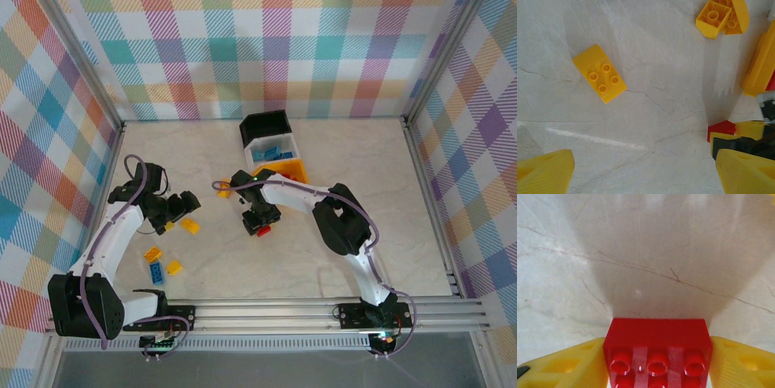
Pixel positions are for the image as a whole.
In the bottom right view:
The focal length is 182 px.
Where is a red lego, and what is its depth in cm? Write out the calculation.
Position in the image: (658, 337)
Endpoints: (604, 352), (711, 352)
Apparent size = 711 − 604 = 107 px
Actual size ≈ 4.7 cm
Distance from the camera = focal length × actual size ÷ apparent size = 182 × 4.7 ÷ 107 = 8.0 cm
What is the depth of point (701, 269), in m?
0.08
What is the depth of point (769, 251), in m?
0.08
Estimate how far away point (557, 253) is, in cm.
8.0
